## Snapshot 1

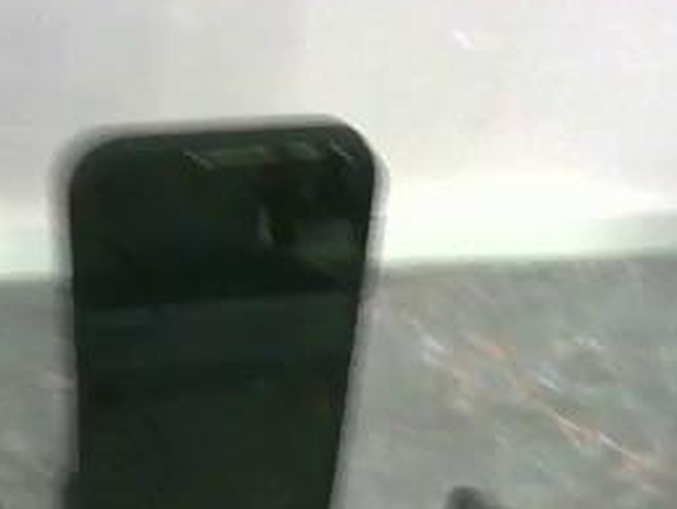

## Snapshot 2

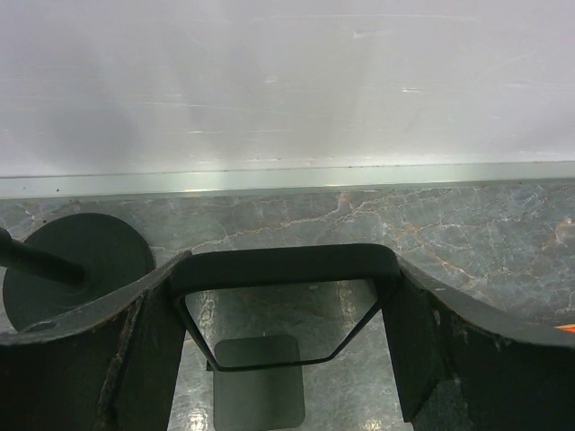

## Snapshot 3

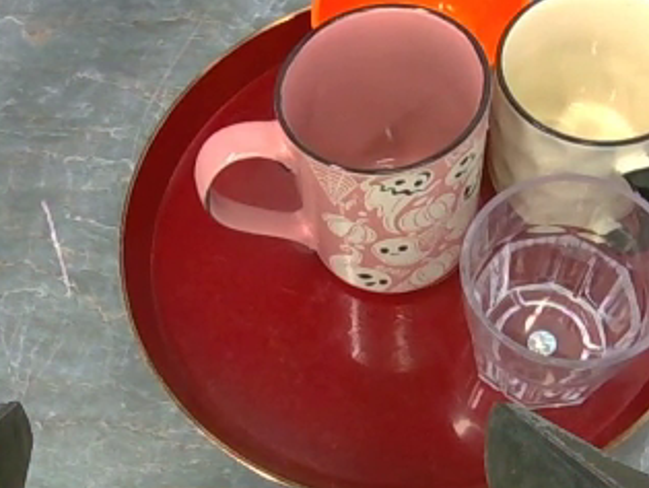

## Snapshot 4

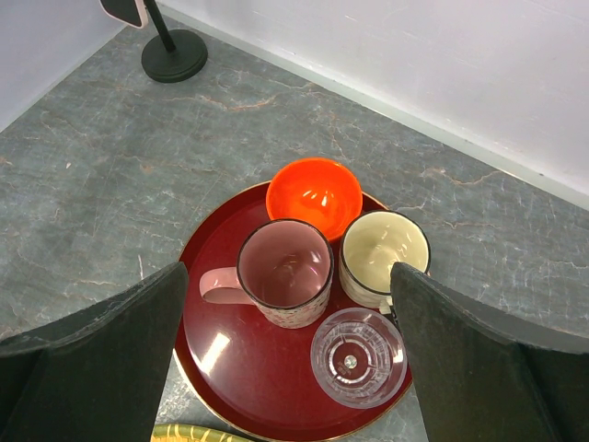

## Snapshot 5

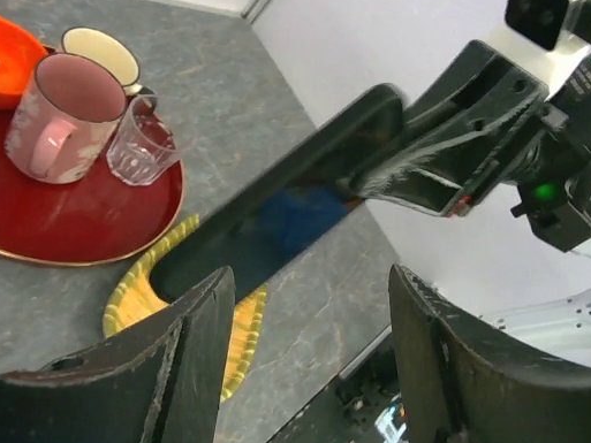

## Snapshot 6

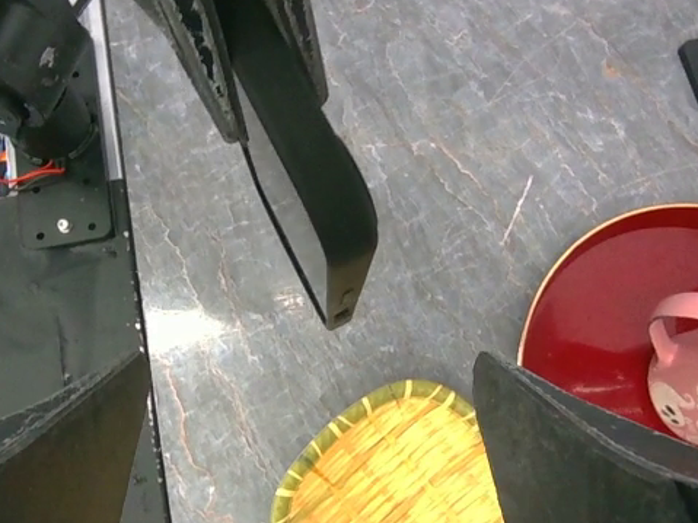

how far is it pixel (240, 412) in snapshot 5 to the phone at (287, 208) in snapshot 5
37 cm.
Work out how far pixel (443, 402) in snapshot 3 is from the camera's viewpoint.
39 cm.
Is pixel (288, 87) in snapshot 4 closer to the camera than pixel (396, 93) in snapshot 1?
No.
